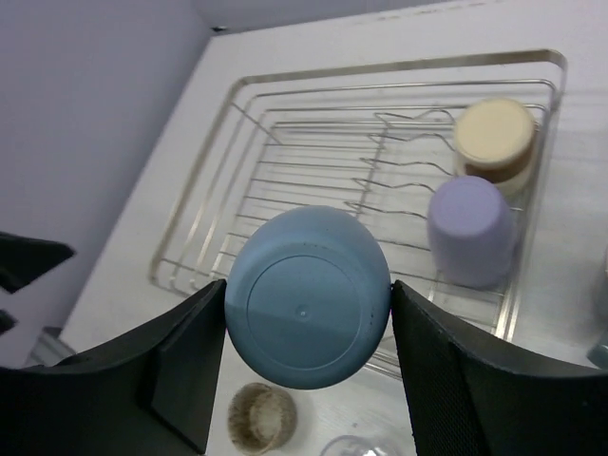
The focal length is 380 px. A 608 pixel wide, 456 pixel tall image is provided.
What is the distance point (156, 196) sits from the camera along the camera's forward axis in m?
0.702

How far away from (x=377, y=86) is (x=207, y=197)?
1.028 feet

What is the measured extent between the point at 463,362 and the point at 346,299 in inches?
1.81

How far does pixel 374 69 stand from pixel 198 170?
0.258 meters

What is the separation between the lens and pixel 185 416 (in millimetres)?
96

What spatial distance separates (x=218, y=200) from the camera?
2.018ft

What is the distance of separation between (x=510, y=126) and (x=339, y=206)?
0.234 meters

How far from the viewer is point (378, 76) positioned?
549 mm

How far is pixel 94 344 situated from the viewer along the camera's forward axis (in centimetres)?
63.1

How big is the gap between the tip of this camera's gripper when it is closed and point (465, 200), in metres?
0.183

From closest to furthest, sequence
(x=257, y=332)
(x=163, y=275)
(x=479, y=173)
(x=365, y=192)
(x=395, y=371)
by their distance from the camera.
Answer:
(x=257, y=332)
(x=479, y=173)
(x=395, y=371)
(x=365, y=192)
(x=163, y=275)

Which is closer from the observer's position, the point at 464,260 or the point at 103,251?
the point at 464,260

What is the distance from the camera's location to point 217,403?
18.71 inches

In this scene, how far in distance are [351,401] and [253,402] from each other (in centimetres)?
11.9

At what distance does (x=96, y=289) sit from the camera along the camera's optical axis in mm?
687

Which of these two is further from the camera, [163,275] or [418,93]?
[163,275]

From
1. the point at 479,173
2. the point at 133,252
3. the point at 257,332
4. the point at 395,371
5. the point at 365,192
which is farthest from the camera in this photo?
the point at 133,252

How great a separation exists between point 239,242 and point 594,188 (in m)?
0.435

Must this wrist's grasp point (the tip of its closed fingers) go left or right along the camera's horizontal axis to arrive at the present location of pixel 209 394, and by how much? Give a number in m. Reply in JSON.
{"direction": "left", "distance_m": 0.031}

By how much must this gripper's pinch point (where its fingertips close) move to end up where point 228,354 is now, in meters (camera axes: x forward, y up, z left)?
(0.346, -0.143, 0.109)

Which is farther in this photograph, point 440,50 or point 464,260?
point 440,50

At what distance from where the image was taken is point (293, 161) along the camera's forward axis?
0.567 m

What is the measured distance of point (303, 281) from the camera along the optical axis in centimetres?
11.9

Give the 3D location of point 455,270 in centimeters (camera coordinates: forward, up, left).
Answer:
(32.9, -3.2, -12.7)

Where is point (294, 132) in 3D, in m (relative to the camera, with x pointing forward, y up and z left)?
(0.590, 0.160, 0.028)

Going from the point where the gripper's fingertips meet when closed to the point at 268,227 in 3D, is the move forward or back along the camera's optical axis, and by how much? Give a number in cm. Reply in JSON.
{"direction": "back", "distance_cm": 2.0}

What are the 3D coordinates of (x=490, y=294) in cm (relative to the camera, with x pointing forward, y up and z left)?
(37.2, -6.0, -17.9)
